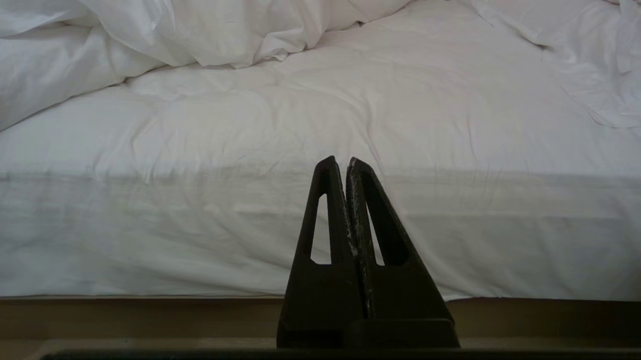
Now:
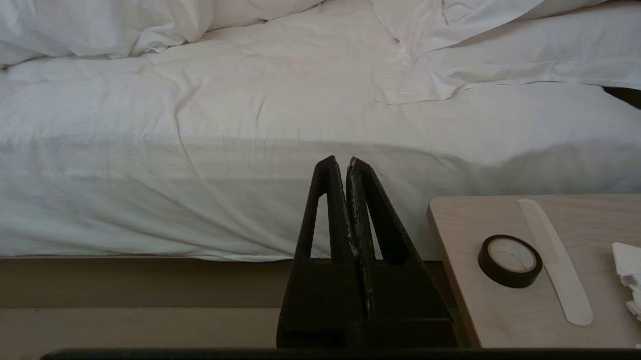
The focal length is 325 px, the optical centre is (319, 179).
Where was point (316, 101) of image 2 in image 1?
[527, 123]
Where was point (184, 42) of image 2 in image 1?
[304, 48]
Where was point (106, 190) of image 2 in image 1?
[278, 228]
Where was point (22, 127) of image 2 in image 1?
[186, 154]
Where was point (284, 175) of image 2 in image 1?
[500, 211]
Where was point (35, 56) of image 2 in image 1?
[157, 66]
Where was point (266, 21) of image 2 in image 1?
[363, 23]
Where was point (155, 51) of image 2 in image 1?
[277, 58]
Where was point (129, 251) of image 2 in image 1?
[281, 292]
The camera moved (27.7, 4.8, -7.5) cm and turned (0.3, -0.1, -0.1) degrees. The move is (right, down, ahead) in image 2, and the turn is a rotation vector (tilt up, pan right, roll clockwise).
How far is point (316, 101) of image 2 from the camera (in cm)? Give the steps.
Same point in image 1: (527, 123)
Lens distortion: small
Without the rotation = (527, 123) rotated by (-0.3, 0.1, 0.1) degrees = (528, 125)
Parallax in x = 528 - 316 = 212 px
Pixels from centre = 528 - 319 = 209 px
Depth = (focal length * move right - pixels from centre * move ahead) / parallax = (325 * 27.7 - 209 * (-7.5)) / 212 = (9002.5 - (-1567.5)) / 212 = 10570 / 212 = 49.9 cm
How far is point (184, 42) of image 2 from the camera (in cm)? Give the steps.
Same point in image 1: (304, 48)
Lens distortion: small
Without the rotation = (304, 48) rotated by (-0.3, 0.1, 0.1) degrees = (305, 50)
Parallax in x = 305 - 184 = 121 px
Pixels from centre = 305 - 319 = -14 px
Depth = (focal length * move right - pixels from centre * move ahead) / parallax = (325 * 27.7 - (-14) * (-7.5)) / 121 = (9002.5 - 105) / 121 = 8897.5 / 121 = 73.5 cm
